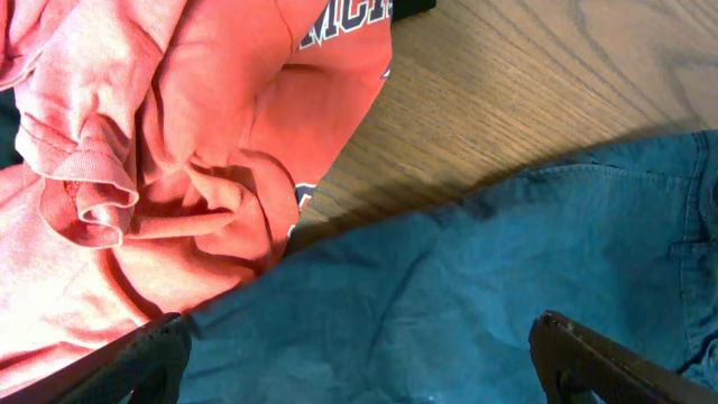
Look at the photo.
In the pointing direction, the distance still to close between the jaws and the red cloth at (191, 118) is 112 millimeters.
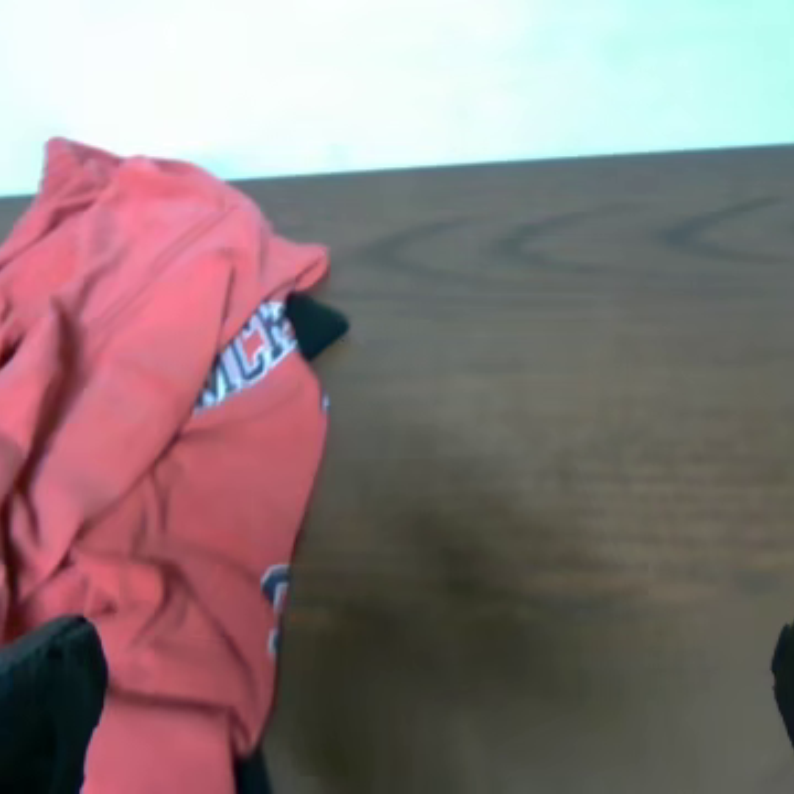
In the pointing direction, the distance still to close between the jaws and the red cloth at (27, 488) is 176 millimeters.
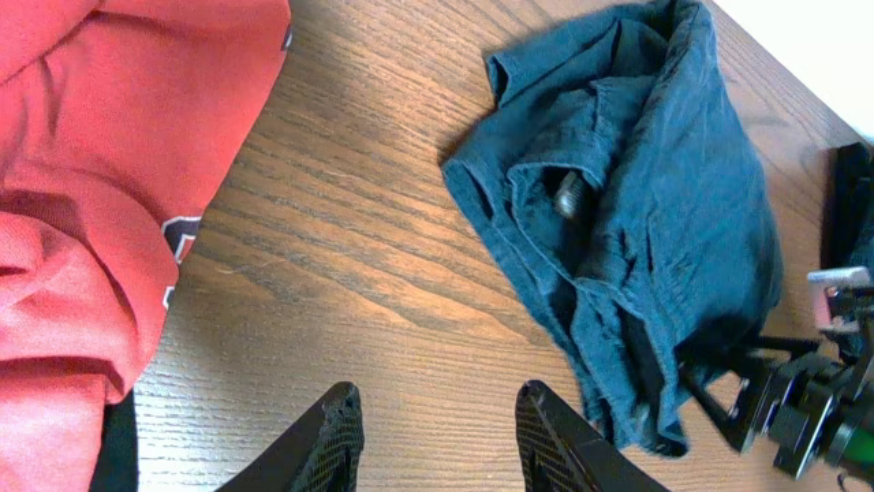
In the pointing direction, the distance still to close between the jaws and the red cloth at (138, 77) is 109 millimeters.
